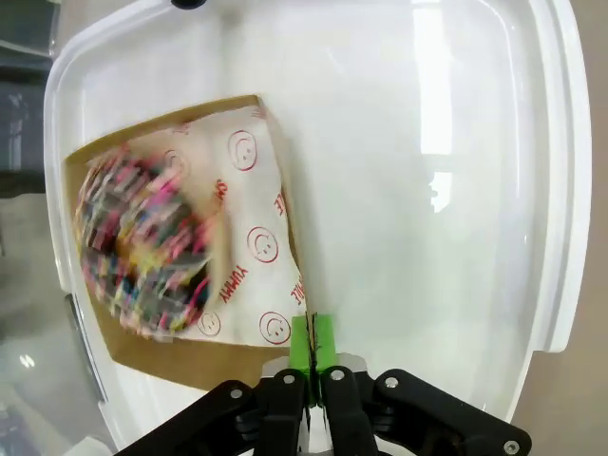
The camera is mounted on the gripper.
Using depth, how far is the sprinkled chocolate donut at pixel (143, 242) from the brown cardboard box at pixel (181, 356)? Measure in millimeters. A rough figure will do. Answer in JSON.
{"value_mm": 75}

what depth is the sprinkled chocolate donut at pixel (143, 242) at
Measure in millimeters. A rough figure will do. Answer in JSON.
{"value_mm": 135}

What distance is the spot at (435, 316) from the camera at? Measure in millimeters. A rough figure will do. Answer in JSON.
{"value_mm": 146}

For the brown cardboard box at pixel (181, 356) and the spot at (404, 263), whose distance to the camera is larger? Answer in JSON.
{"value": "brown cardboard box at pixel (181, 356)"}

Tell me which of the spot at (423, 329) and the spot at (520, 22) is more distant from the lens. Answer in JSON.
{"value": "spot at (423, 329)"}

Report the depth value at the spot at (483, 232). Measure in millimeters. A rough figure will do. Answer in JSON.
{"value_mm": 132}

